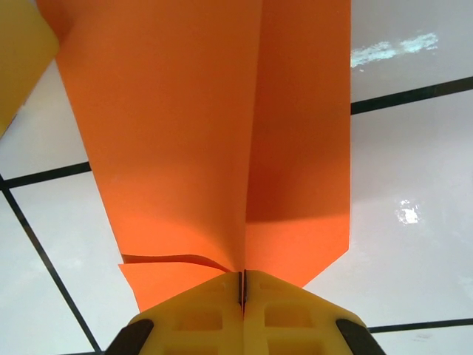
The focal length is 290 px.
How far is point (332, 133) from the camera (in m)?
0.096
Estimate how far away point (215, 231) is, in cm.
11.1
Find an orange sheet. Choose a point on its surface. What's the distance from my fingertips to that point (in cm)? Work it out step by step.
Where the fingertips would meet: pixel (242, 288), depth ~ 9.3 cm
Orange sheet: pixel (165, 77), depth ~ 9.1 cm
Forward = object depth - fingertip depth = 9.1 - 9.3 = -0.2 cm
Right of the fingertips ~ -2.4 cm
Down from the fingertips ~ -6.7 cm
Straight-line distance = sqrt(forward**2 + right**2 + down**2) = sqrt((-0.2)**2 + (-2.4)**2 + (-6.7)**2) = 7.1 cm
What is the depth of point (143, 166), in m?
0.104
